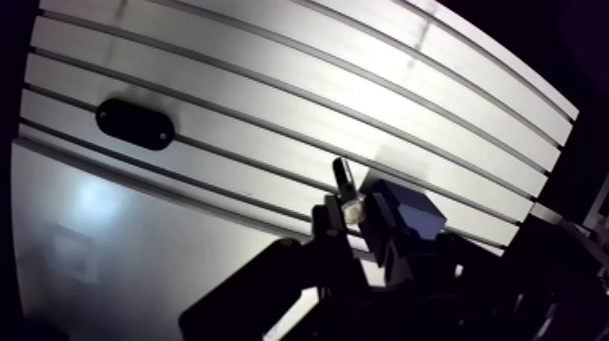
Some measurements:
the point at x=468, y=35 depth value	0.37 meters
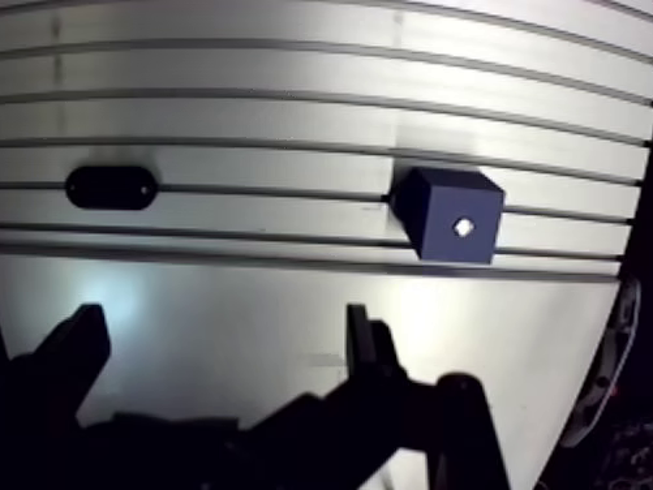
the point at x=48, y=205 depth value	0.50 meters
